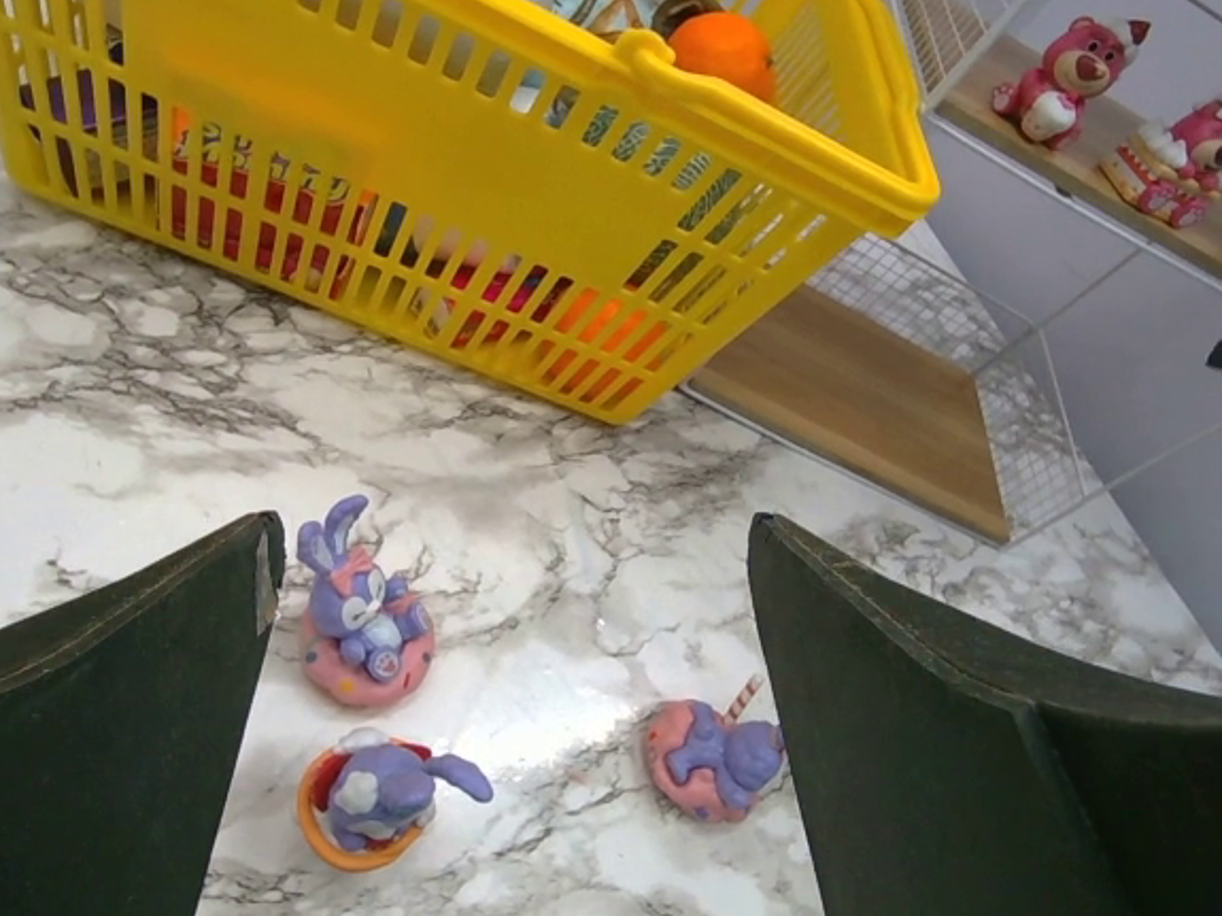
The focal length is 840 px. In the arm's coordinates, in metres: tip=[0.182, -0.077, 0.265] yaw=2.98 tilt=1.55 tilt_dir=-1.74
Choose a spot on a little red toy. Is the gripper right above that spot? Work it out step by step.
Little red toy: pixel (1087, 58)
Spot straight below the gripper: (291, 816)
Gap right in the image ≈ 0.282 m
Gap up in the image ≈ 0.325 m
Image right, in the arm's axes = (cos(yaw), sin(yaw)) = (cos(2.98), sin(2.98)) = (-0.987, 0.161)
Image up, in the arm's axes = (-sin(yaw), cos(yaw)) = (-0.161, -0.987)
Move = gap right * image right + gap up * image up = 0.282 * (-0.987, 0.161) + 0.325 * (-0.161, -0.987) = (-0.331, -0.275) m
New position = tip + move = (0.182, -0.077) + (-0.331, -0.275) = (-0.149, -0.352) m
Length of the move = sqrt((-0.331)^2 + (-0.275)^2) = 0.430 m
Lined up (within 0.02 m)? 0.430 >= 0.02, so no
